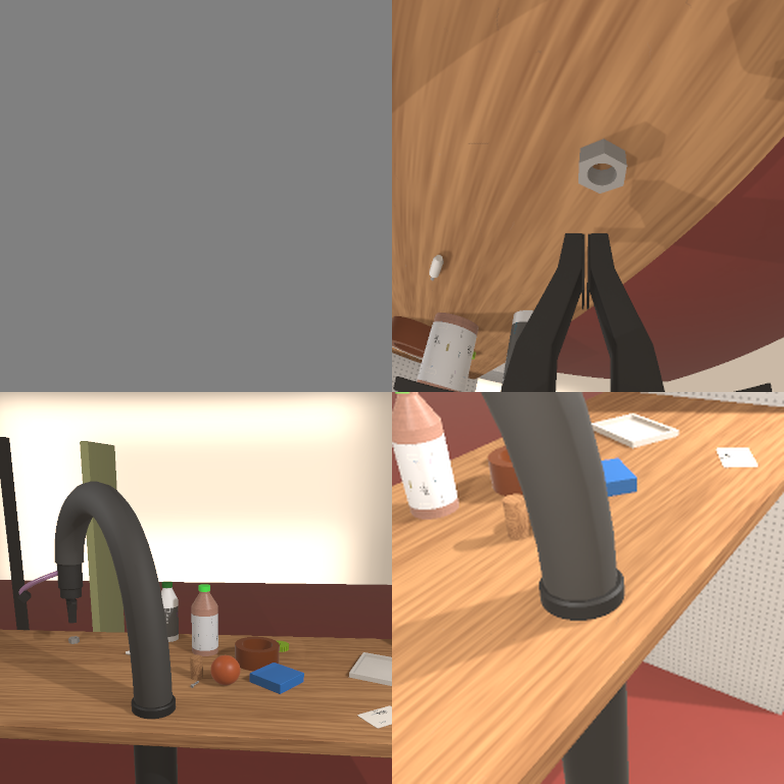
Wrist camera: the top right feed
range to the plug seen at <435, 267>: 0.259 meters
the spot at <694, 57> z-depth: 0.127 meters
estimated depth of the bottle seen at <446, 365>: 0.328 meters
distant one of the nut seen at <601, 177>, the spot at <673, 272>: the spot at <673, 272>
spatial distance the bottle seen at <446, 365> to the nut seen at <601, 177>: 0.343 meters
the plug seen at <435, 267> / the spot at <673, 272> distance: 1.863 meters
depth order the spot at <750, 48> vs the spot at <630, 214> - farther: the spot at <630, 214>
